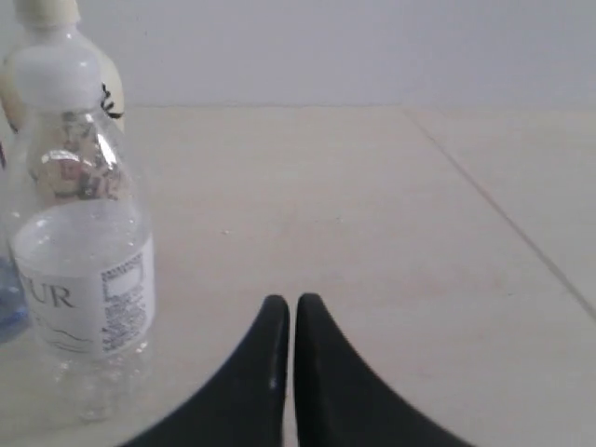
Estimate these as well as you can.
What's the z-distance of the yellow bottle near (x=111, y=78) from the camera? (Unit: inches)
Its depth is about 11 inches.
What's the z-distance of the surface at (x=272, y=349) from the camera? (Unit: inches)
Its depth is about 3 inches.
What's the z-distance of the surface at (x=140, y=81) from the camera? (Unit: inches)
Its depth is about 25 inches.
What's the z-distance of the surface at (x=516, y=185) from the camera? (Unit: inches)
Its depth is about 23 inches.
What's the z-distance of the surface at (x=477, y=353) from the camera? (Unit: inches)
Its depth is about 14 inches.
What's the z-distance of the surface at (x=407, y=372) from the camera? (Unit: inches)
Its depth is about 13 inches.
